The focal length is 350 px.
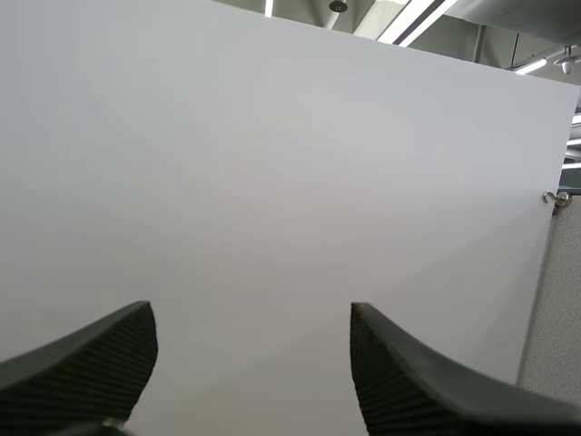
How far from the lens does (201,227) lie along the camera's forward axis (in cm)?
43.9

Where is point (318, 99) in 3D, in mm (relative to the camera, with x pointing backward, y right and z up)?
(-443, 32, 154)

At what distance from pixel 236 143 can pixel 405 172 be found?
22.2cm

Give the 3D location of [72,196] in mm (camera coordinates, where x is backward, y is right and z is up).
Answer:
(-417, -263, 30)

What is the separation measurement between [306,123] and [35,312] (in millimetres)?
405

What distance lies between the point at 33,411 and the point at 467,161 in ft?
1.670

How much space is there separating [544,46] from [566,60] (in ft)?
1.800

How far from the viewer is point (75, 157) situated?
1.355 feet

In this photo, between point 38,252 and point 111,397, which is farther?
point 38,252

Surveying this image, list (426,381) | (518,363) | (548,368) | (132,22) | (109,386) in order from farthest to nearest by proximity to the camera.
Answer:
(518,363), (548,368), (132,22), (109,386), (426,381)

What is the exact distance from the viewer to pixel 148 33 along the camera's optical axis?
0.411 meters

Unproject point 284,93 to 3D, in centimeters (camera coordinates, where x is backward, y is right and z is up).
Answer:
(-43.7, -1.0, 16.0)

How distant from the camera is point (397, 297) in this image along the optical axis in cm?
47.8

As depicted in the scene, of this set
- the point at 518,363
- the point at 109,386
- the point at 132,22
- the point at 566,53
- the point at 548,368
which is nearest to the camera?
the point at 109,386

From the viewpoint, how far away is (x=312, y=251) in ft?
1.505

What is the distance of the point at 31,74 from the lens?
15.68 inches

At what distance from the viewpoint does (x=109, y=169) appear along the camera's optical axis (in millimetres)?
419

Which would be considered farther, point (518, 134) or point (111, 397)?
point (518, 134)

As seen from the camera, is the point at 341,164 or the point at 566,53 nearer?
the point at 341,164

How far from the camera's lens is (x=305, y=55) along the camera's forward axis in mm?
436

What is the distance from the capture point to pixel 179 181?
430mm

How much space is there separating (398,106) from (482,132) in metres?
0.122

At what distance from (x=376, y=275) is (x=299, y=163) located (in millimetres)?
182
